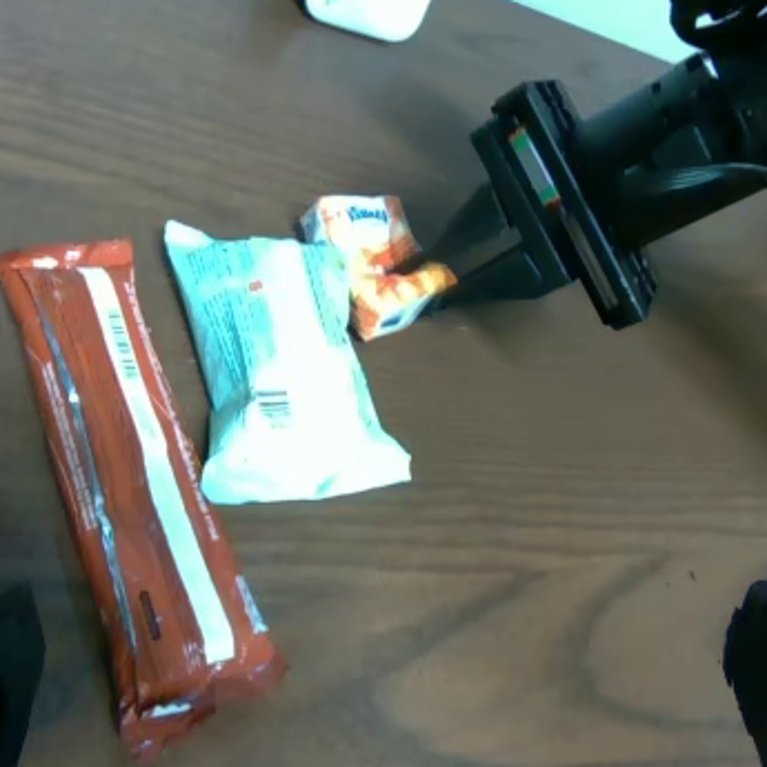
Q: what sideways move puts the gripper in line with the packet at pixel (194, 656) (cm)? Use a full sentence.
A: Lining my fingers up with the packet at pixel (194, 656) takes a sideways move of 5.3 cm left.
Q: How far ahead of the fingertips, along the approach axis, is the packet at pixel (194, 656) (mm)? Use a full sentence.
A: For the fingertips to be even with the packet at pixel (194, 656), the arm must advance 80 mm.
